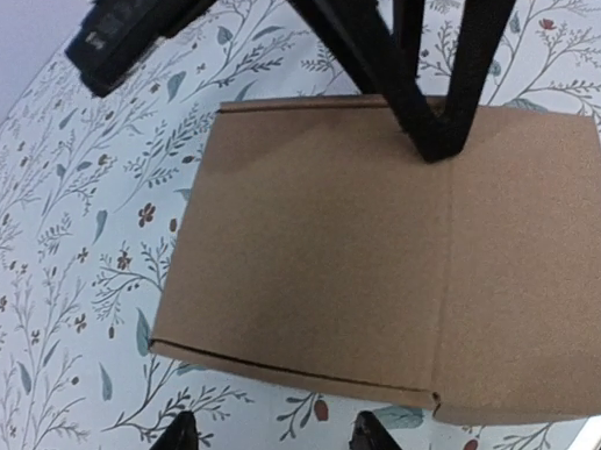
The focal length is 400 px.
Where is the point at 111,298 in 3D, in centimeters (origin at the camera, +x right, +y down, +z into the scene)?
(-12.8, 5.0, 24.4)

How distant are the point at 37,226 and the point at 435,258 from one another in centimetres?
34.8

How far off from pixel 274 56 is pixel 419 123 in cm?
18.8

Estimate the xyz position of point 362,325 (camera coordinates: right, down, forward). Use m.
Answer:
(0.019, 0.031, 0.119)

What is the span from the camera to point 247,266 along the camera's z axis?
0.140 m

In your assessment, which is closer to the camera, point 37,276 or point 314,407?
point 314,407

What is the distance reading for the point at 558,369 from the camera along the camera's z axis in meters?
0.095

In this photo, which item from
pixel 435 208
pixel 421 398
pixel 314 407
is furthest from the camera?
pixel 314 407

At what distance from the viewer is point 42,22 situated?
1.464 ft

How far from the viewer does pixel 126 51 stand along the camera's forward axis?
0.346ft

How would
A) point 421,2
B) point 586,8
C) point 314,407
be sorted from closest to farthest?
point 421,2, point 314,407, point 586,8

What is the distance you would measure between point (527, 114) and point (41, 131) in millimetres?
474

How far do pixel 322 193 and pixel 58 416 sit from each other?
0.810 ft

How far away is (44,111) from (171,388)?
398mm

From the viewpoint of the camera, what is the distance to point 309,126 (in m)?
0.154

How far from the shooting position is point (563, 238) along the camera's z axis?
0.109 metres

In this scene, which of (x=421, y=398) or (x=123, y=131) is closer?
(x=421, y=398)

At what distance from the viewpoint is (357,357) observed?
0.378 ft

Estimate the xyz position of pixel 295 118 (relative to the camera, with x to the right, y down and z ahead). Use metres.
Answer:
(-0.002, -0.044, 0.158)

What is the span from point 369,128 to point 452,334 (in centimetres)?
8.0

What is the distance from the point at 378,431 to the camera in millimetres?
81

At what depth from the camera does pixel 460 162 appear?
13.0 cm
